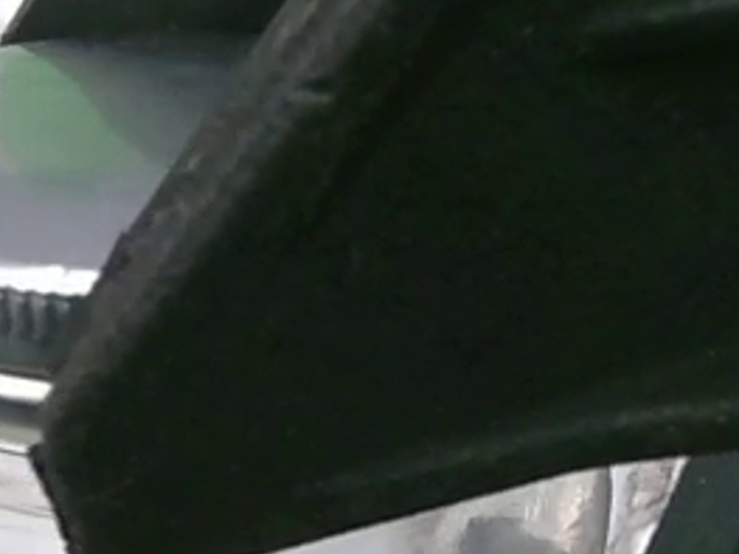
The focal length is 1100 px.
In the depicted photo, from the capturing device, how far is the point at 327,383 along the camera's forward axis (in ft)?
0.180

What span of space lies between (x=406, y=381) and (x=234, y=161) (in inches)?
0.57

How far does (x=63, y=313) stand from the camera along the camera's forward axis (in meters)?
0.060

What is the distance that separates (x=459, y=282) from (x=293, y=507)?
0.049 ft

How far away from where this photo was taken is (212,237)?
50 mm

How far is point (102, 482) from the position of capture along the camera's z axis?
0.180ft

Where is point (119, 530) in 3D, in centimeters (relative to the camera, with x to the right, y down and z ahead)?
(-1.3, 1.3, 5.7)

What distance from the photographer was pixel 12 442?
63 millimetres

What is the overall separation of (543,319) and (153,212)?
0.066ft

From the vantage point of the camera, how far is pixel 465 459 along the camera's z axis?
5.9 cm

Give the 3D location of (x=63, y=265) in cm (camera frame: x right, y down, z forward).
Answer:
(-1.7, -0.1, 6.1)

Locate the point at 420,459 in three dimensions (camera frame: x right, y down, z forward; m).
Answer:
(0.003, 0.010, 0.059)

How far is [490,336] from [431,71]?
1.4 centimetres

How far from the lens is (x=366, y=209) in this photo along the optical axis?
0.051 m

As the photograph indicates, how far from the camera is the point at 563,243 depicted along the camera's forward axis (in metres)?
0.055

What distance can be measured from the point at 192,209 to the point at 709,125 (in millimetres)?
24

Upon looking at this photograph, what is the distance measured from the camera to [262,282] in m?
0.051
